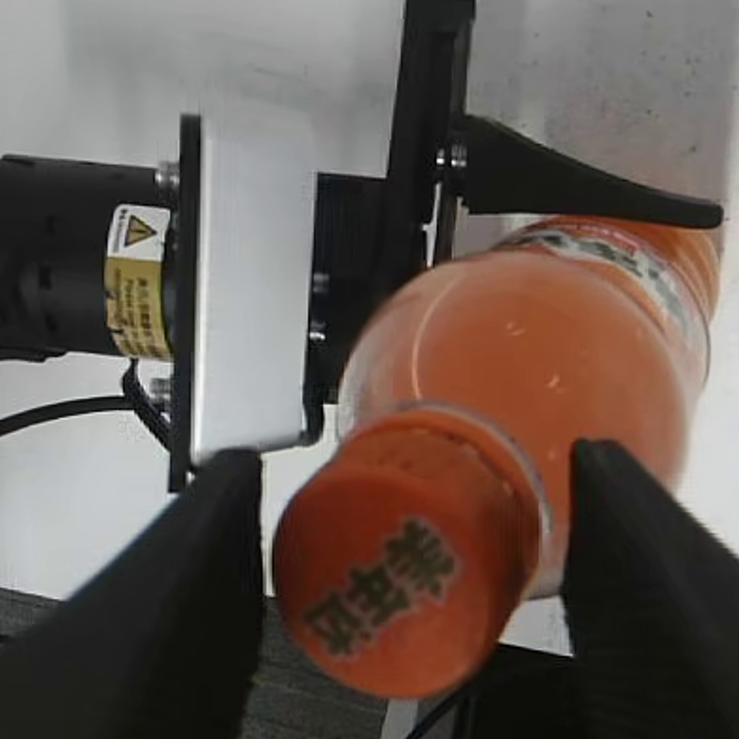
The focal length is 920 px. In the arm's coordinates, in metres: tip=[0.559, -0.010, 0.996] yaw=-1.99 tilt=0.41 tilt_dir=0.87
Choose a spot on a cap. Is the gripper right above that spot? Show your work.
Cap: at (394, 567)
Going straight down, the gripper lands at: (416, 512)
Offset right in the image ≈ 0.004 m
Offset up in the image ≈ 0.004 m
Image right, in the arm's axes = (cos(yaw), sin(yaw)) = (cos(-1.99), sin(-1.99)) = (-0.407, -0.913)
Image up, in the arm's axes = (-sin(yaw), cos(yaw)) = (0.913, -0.407)
Move = offset right · image right + offset up · image up = 0.004 · (-0.407, -0.913) + 0.004 · (0.913, -0.407) = (0.002, -0.005) m
Goal = tip + move = (0.559, -0.010) + (0.002, -0.005) = (0.561, -0.015) m
Length of the move = √(0.002² + (-0.005)²) = 0.005 m
Lined up (within 0.02 m)? 0.005 < 0.02, so yes
